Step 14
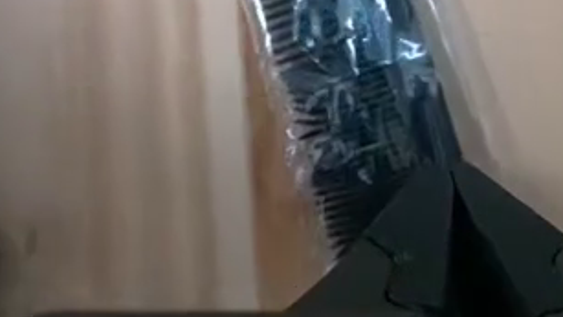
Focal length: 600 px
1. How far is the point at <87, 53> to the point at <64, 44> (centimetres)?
0.6 cm
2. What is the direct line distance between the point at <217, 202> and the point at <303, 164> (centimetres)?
1.8 cm
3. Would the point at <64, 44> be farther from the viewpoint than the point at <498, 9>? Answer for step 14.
yes
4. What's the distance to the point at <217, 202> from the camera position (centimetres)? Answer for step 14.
11.9 cm
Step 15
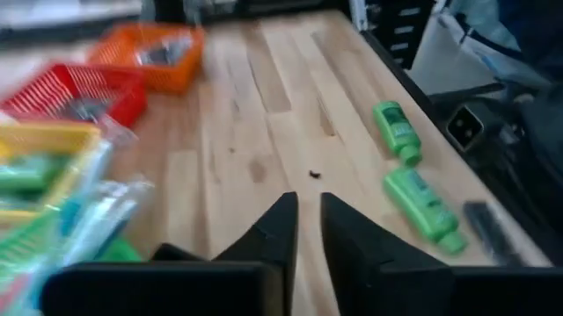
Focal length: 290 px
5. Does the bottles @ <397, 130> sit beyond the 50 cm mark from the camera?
no
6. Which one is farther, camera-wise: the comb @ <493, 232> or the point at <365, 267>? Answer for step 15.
the comb @ <493, 232>
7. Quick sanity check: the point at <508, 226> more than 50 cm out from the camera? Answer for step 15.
no
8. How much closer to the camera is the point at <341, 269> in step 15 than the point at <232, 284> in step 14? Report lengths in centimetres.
3.8 cm
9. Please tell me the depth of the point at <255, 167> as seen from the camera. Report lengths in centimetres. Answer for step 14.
11.7 cm
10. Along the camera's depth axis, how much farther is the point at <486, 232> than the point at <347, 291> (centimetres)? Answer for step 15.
21.7 cm
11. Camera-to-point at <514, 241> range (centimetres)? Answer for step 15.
28.8 cm
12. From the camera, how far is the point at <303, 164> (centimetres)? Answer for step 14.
11.5 cm
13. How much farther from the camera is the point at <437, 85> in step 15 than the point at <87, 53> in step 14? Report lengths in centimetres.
180.5 cm
